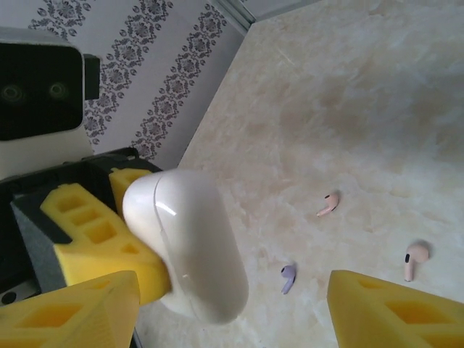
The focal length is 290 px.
How distant is the purple earbud at pixel (288, 277) from the gripper fingertips? Reply in plain English.
Close to 0.260 meters.
What move in the gripper's own frame would carry the fingertips to the case at pixel (185, 243)? Reply in plain English.
0.015 meters to the left, 0.015 meters up and 0.002 meters forward to reach the case at pixel (185, 243).
